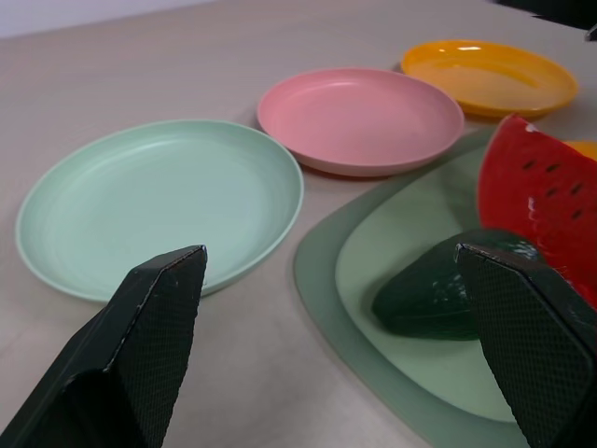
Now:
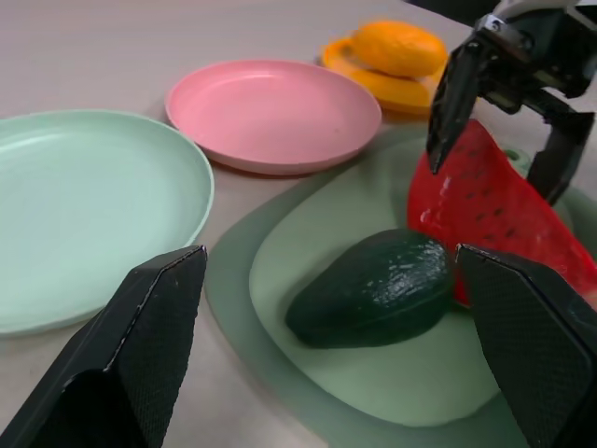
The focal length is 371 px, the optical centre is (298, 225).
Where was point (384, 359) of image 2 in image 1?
[467, 353]
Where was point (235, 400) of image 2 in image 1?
[323, 378]
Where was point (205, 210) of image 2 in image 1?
[296, 207]
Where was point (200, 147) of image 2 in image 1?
[290, 151]
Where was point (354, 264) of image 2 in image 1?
[439, 258]
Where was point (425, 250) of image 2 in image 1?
[516, 249]
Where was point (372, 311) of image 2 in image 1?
[457, 302]
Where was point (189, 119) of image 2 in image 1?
[278, 126]
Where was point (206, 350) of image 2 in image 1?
[297, 331]
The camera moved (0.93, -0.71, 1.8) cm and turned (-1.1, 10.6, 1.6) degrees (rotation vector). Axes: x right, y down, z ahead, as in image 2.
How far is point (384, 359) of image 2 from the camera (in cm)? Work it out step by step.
Match in image 1: (467, 353)
Lens distortion: small
Without the rotation = (467, 353) rotated by (1.1, -10.6, -1.6) degrees = (392, 334)
Disparity in y = 334 - 359 = -25 px
Pixels from centre = 334 - 225 = 109 px
Depth = (focal length * move down - pixels from centre * move ahead) / disparity = (371 * (-0.71) - 109 * 1.8) / (-25) = (-263.41 - 196.2) / (-25) = -459.61 / (-25) = 18.4 cm
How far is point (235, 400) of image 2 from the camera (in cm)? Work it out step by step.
Match in image 1: (323, 378)
Lens distortion: small
Without the rotation = (323, 378) rotated by (1.1, -10.6, -1.6) degrees = (258, 370)
Disparity in y = 370 - 400 = -30 px
Pixels from centre = 370 - 225 = 145 px
Depth = (focal length * move down - pixels from centre * move ahead) / disparity = (371 * (-0.71) - 145 * 1.8) / (-30) = (-263.41 - 261) / (-30) = -524.41 / (-30) = 17.5 cm
